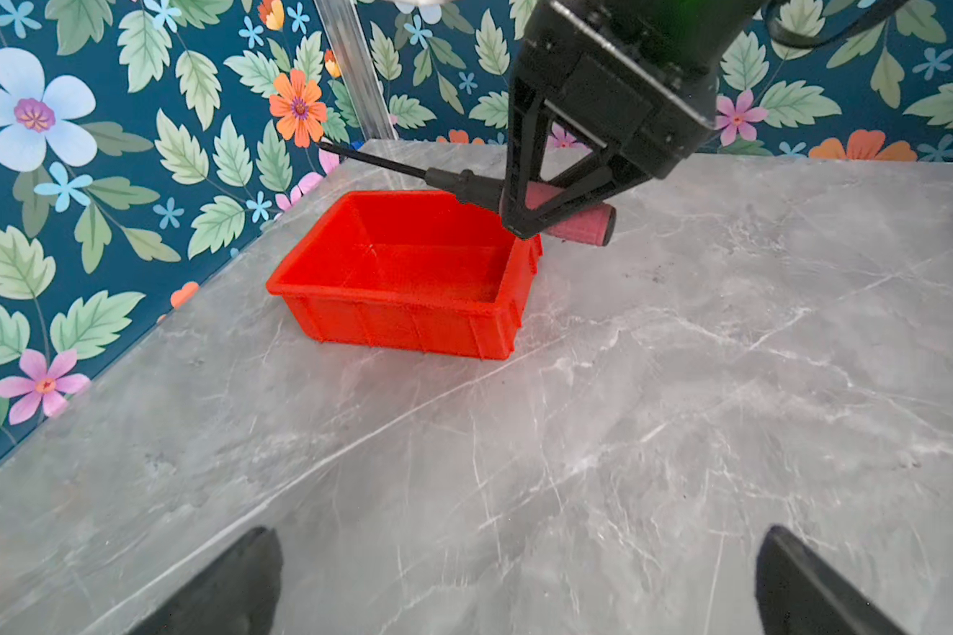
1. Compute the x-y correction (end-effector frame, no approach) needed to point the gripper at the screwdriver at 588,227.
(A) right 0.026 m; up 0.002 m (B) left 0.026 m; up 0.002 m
(A)
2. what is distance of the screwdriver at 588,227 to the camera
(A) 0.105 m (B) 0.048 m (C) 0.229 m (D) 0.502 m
(C)
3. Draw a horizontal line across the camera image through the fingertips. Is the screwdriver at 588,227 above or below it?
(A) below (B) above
(B)
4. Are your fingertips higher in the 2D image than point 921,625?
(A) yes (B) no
(A)
